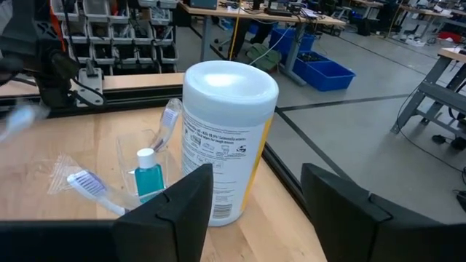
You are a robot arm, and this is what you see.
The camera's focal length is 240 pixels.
Q: In cm, what are the coordinates of the small teal bottle in a camera-aligned frame (x forward, y left, z up) whose origin is the gripper's fingertip point?
A: (20.8, 12.7, -3.7)
